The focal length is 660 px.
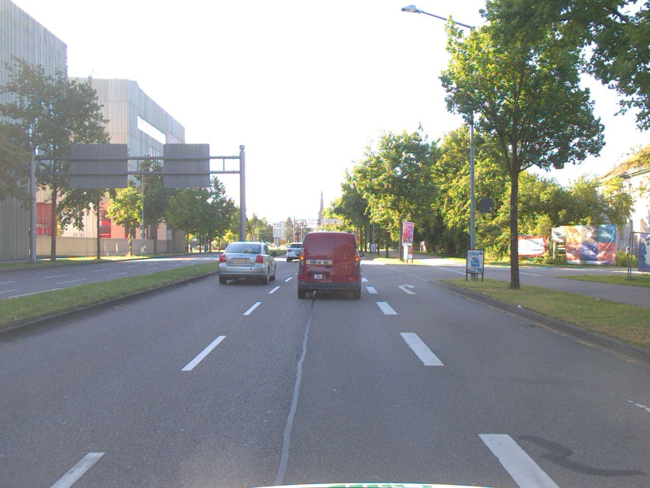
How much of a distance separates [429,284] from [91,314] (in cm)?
1456

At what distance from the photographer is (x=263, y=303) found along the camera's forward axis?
16422mm

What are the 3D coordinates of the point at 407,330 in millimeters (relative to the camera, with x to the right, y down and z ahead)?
(1464, 1463, 11624)

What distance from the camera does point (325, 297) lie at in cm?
1848

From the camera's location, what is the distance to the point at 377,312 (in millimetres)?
14651

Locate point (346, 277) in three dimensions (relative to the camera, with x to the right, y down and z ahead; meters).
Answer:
(0.57, 0.84, 17.08)

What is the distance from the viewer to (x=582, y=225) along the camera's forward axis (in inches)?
1734

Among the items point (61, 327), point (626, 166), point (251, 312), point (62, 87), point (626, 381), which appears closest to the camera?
point (626, 381)

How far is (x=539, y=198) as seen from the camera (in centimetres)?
5164

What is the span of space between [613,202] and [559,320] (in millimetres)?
41681

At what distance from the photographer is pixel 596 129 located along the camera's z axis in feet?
61.6

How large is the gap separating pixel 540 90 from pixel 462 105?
2284mm

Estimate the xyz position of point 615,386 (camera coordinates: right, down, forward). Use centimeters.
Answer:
(322, 151, 720)

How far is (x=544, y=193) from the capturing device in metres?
50.1

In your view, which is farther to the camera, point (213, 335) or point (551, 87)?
point (551, 87)

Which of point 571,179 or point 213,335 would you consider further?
point 571,179

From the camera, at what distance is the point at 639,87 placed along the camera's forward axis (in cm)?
989

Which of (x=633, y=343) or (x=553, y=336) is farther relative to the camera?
(x=553, y=336)

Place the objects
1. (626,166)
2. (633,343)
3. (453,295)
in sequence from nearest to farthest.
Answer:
(633,343) < (453,295) < (626,166)

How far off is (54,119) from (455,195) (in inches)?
1366

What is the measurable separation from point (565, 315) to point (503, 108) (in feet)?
26.2

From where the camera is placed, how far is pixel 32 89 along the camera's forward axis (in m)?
47.1

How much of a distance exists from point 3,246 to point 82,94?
1501 cm
